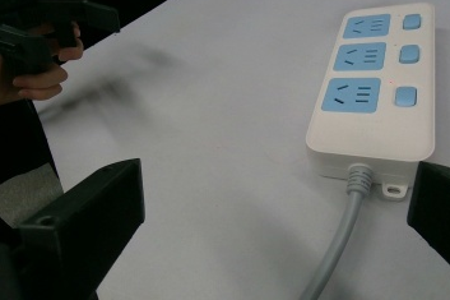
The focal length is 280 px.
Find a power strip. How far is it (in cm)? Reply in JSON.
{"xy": [371, 124], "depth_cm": 16.5}
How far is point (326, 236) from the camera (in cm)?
16.0
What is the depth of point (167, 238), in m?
0.195
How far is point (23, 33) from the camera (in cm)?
22.3
